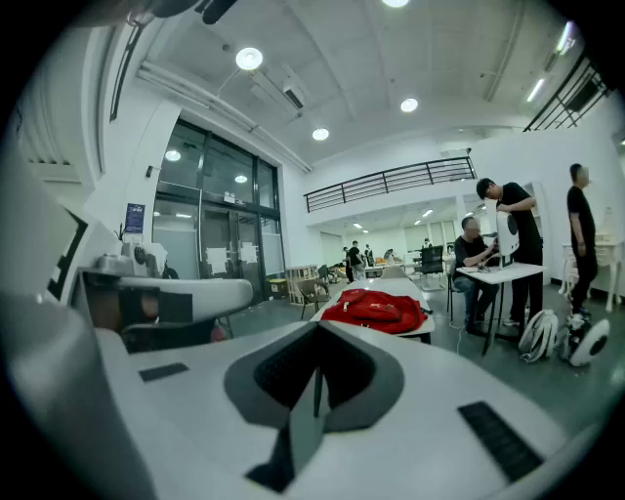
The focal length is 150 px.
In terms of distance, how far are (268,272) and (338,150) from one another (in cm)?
518.0

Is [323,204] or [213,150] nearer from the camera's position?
[213,150]

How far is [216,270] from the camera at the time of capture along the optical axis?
9.210 feet

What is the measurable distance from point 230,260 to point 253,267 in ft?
2.16

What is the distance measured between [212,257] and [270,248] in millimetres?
1761

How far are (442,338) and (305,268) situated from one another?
270.9cm

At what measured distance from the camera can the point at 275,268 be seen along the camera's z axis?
442.6 cm

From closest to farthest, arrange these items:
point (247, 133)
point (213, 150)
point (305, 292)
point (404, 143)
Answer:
1. point (305, 292)
2. point (213, 150)
3. point (247, 133)
4. point (404, 143)

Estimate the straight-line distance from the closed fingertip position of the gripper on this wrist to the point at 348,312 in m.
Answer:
0.61

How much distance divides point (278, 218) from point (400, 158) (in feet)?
15.29

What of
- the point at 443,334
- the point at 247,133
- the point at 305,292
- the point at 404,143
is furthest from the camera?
the point at 404,143

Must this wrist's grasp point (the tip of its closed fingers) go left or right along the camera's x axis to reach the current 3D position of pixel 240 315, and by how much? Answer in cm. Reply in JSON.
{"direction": "left", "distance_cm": 167.1}

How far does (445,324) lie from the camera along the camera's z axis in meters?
1.47

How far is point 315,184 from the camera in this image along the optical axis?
5639 millimetres

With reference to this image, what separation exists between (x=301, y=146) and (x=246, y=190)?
9.004 ft

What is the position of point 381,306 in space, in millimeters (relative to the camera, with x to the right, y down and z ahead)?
(306, 273, 655)

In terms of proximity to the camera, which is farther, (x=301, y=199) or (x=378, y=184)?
(x=301, y=199)

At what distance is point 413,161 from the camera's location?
4.02 meters

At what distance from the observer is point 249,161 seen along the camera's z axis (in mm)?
3983

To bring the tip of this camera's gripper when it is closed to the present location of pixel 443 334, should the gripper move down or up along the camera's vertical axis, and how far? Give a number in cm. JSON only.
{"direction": "down", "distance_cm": 96.9}

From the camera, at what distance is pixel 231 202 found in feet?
10.43

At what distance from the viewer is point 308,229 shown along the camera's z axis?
18.571 ft

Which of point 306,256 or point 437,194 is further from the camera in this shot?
point 306,256

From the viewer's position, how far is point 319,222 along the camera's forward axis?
5.52 meters

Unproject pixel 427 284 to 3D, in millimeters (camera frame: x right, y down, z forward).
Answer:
(2822, 907, 3258)

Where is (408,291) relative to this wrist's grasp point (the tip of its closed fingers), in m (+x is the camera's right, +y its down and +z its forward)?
(0.703, 0.269, 0.902)

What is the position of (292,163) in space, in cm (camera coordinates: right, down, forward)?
(-95.9, -326.2, 510.1)
